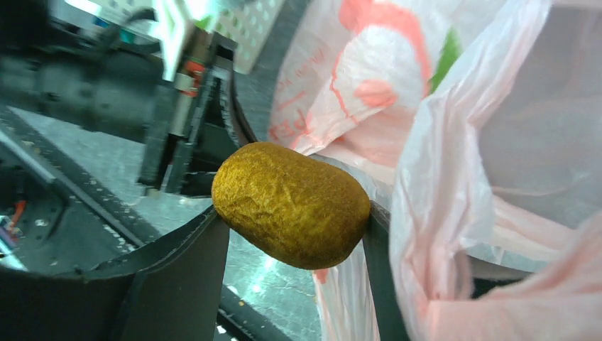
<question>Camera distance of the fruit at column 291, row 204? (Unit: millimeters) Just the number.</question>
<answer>109</answer>
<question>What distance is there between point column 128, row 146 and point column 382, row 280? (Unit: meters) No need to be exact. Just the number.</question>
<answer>0.36</answer>
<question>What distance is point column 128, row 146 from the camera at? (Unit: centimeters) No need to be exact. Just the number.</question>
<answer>37</answer>
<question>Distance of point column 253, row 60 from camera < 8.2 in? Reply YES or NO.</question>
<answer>NO</answer>
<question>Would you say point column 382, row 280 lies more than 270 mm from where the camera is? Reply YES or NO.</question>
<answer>NO</answer>
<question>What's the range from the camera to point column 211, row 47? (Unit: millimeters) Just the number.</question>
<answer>178</answer>
